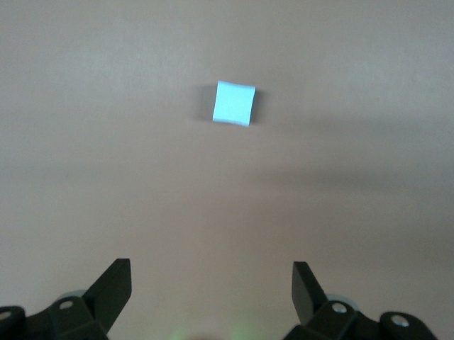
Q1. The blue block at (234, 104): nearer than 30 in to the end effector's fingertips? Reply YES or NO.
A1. YES.

